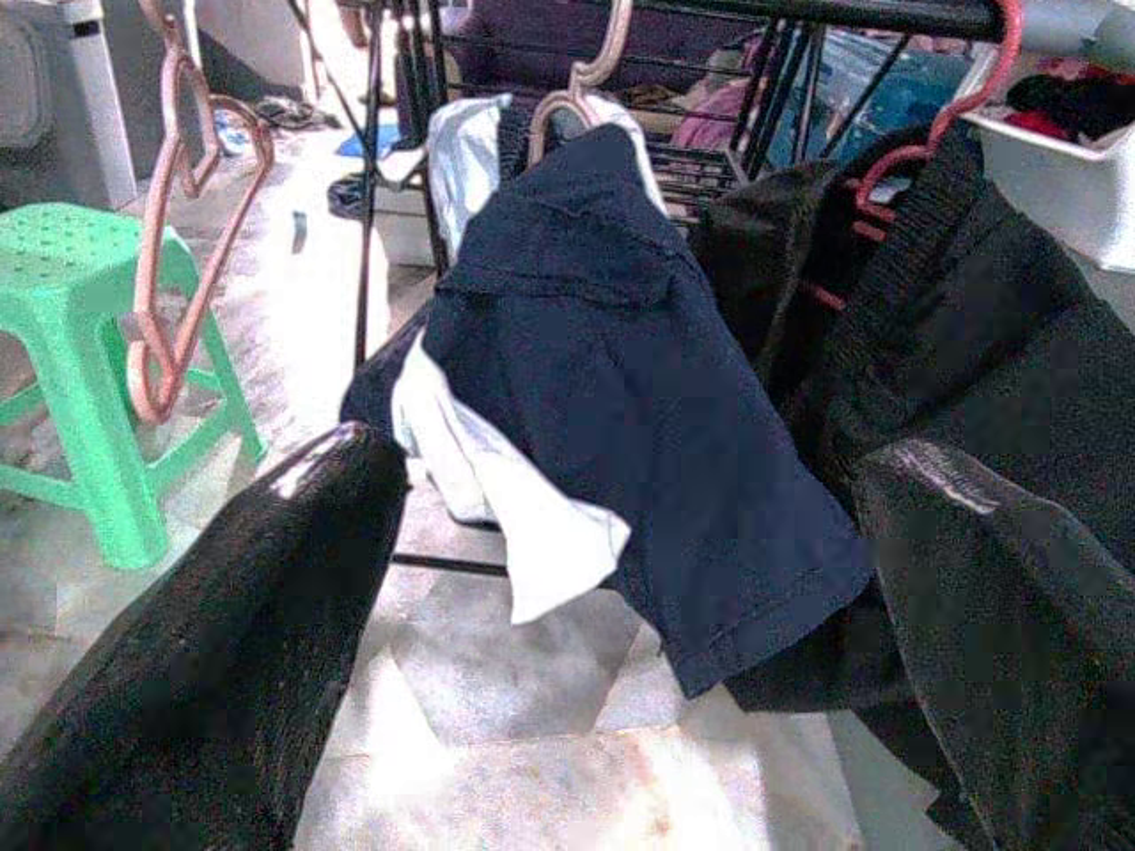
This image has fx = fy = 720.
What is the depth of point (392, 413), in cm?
35.9
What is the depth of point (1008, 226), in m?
0.325
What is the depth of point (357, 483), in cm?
8.6
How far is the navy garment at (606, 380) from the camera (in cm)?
32.8
